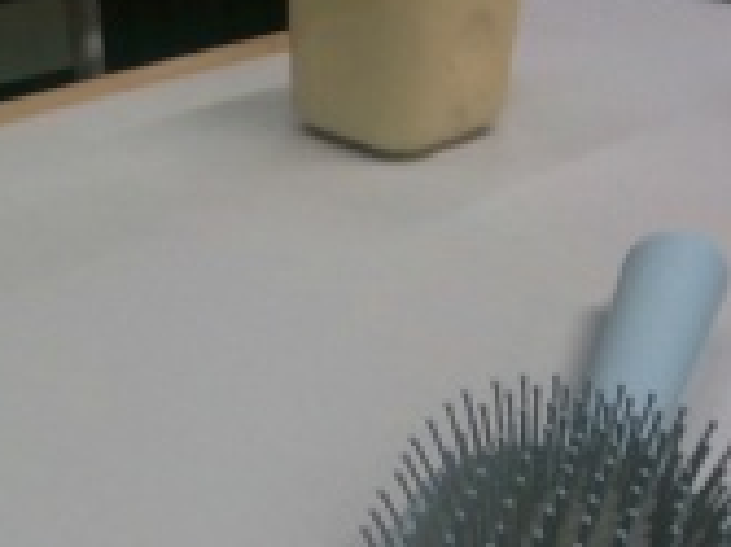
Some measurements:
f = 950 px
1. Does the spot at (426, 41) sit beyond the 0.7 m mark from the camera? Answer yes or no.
No
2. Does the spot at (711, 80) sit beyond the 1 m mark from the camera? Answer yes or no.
No
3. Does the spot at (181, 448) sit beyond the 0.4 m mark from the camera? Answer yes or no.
No
